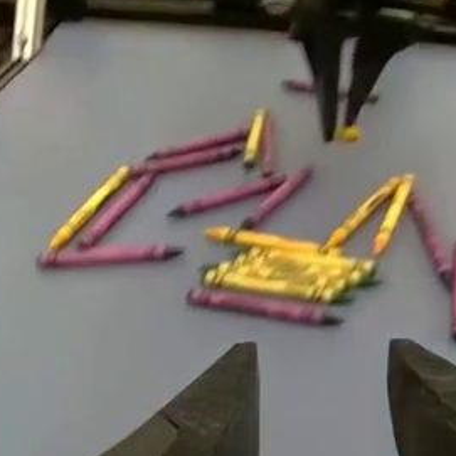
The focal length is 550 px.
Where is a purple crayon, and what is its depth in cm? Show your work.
Position in the image: (206, 298)
Opposite edges: (187, 295), (340, 319)
Span in pixels = sqrt((340 - 187)^2 + (319 - 295)^2) = 155 px
Real span ≈ 9.0 cm
Depth = focal length * real span / span in pixels = 550 * 9.0 / 155 = 31.9 cm
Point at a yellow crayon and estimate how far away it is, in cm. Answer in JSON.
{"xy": [120, 179], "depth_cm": 39.9}
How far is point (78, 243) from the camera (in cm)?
35.3
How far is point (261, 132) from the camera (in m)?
0.450
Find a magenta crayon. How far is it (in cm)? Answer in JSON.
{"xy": [108, 217], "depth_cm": 36.7}
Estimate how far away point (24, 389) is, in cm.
28.2
